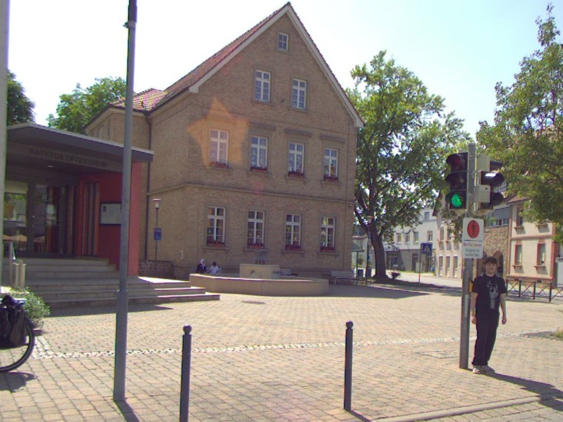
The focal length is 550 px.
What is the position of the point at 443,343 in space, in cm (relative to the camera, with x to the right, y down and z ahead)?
(298, 235, 998)

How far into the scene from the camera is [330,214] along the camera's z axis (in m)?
34.7

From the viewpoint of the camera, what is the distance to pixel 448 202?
8235 mm

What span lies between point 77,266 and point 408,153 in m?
27.6

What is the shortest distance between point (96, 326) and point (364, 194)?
37882mm

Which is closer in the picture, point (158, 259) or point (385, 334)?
point (385, 334)

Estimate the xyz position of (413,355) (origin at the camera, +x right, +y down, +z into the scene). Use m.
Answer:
(2.10, 2.21, 8.61)

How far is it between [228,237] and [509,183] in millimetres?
19344

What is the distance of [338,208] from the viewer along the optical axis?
114ft

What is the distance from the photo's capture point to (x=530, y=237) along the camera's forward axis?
46082mm

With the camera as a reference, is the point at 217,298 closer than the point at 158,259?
Yes

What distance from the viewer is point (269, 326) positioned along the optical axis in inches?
442

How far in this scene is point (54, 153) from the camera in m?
15.6

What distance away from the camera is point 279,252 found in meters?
32.3

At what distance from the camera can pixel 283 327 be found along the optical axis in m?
11.1

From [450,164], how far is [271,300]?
938cm

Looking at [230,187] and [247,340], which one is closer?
[247,340]

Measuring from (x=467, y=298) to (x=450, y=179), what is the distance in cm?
172

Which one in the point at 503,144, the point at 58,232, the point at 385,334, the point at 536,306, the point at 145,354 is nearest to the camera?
the point at 145,354

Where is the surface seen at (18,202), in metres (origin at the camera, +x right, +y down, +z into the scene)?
(-8.19, -0.23, 17.18)

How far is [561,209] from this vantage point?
12.5 m

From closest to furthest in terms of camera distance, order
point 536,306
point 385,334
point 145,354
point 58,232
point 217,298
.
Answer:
1. point 145,354
2. point 385,334
3. point 217,298
4. point 58,232
5. point 536,306

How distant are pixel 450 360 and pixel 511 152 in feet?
18.3
